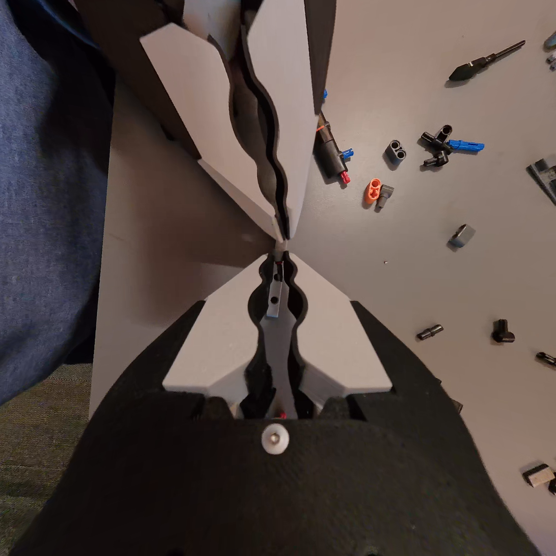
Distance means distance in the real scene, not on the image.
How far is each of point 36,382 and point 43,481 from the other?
4.153 ft

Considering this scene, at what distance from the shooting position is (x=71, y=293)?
0.556 feet

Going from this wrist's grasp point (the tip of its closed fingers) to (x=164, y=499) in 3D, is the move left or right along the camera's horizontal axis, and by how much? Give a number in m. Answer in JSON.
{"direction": "left", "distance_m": 0.021}

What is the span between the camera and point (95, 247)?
0.610 ft

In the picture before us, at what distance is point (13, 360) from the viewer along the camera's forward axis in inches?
5.92

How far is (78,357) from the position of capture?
293 millimetres

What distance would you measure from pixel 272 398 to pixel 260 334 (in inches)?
4.20

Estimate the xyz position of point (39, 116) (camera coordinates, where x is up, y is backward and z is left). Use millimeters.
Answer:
(103, -149, 153)

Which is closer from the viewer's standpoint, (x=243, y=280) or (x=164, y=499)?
(x=164, y=499)

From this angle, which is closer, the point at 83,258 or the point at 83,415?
the point at 83,258

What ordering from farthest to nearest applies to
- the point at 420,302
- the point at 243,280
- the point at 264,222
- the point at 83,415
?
the point at 83,415, the point at 420,302, the point at 264,222, the point at 243,280

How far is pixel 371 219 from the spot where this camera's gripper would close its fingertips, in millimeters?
74

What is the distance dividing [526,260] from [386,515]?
0.205m

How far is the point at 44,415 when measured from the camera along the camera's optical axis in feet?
3.041

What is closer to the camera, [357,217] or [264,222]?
[264,222]

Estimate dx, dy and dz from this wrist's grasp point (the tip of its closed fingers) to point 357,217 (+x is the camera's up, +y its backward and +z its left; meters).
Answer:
(0.029, -0.017, -0.057)

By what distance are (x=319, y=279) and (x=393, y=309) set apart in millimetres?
88

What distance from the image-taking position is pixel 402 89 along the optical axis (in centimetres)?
17.2

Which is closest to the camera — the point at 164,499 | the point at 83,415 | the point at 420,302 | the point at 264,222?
the point at 164,499

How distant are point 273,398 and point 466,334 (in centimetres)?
14.1

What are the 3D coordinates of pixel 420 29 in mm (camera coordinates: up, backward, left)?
(186, -174, -106)

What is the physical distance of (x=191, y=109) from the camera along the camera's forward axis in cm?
9.5

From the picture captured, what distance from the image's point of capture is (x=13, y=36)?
13.8cm

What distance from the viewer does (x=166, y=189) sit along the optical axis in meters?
0.175

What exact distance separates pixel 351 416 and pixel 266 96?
0.405 ft

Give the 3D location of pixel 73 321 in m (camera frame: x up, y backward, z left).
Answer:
(-0.032, -0.175, 0.153)

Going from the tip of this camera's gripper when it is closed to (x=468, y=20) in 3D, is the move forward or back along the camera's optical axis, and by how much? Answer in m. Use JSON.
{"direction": "forward", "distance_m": 0.021}
